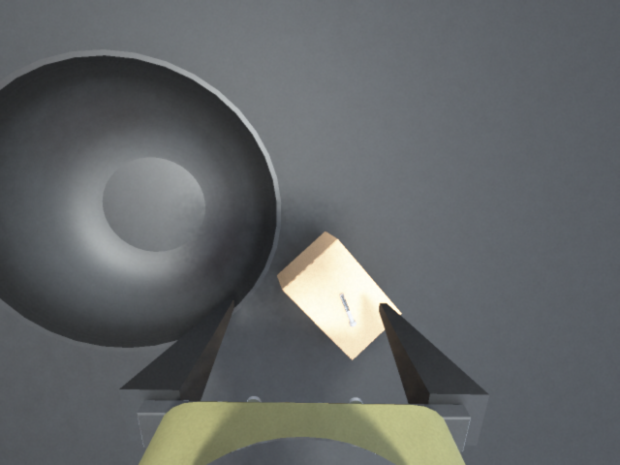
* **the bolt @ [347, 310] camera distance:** 248 mm
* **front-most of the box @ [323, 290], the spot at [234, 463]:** the spot at [234, 463]
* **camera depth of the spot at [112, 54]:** 169 mm
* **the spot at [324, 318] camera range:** 250 mm
